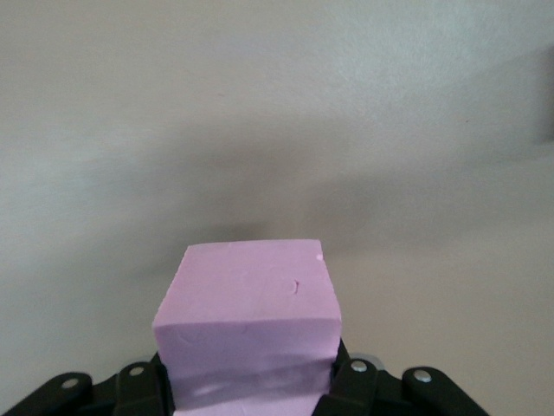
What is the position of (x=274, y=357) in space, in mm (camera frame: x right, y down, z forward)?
(-1, 48, 109)

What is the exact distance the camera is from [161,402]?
90 mm

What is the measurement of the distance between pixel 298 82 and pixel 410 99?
7.6 cm

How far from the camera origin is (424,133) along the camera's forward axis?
0.751 ft

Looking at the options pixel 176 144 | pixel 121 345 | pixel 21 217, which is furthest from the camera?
pixel 121 345

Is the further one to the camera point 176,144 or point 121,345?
point 121,345

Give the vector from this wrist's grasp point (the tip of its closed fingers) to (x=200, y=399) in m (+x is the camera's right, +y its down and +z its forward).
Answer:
(-0.017, 0.006, -0.048)

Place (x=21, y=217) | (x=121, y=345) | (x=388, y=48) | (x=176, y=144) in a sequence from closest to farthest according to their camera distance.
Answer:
(x=388, y=48) → (x=176, y=144) → (x=21, y=217) → (x=121, y=345)

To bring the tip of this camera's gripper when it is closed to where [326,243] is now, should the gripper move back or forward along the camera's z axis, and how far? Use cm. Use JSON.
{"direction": "forward", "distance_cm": 9.3}

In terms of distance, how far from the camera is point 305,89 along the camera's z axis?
0.225 m

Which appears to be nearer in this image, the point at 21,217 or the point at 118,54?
the point at 118,54

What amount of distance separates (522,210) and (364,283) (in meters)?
0.126

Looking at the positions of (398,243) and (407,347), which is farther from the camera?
(407,347)

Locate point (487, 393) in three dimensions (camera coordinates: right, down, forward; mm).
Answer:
(182, 161, 290)

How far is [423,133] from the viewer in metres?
0.229

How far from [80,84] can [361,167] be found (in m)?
0.206

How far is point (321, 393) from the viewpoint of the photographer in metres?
0.116

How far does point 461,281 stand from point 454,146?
10.6 centimetres

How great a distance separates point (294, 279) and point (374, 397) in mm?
45

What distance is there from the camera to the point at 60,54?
0.227 metres

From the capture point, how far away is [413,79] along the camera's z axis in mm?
219

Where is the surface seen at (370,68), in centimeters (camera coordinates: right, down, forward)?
(6.0, -9.3, 21.9)

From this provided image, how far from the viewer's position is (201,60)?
0.731 ft

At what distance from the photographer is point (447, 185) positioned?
0.783ft

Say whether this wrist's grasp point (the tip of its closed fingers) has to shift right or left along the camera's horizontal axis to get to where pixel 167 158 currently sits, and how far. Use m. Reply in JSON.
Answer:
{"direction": "left", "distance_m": 0.071}

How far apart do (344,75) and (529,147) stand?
13.7 cm

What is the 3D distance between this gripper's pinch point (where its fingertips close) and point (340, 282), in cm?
11.8
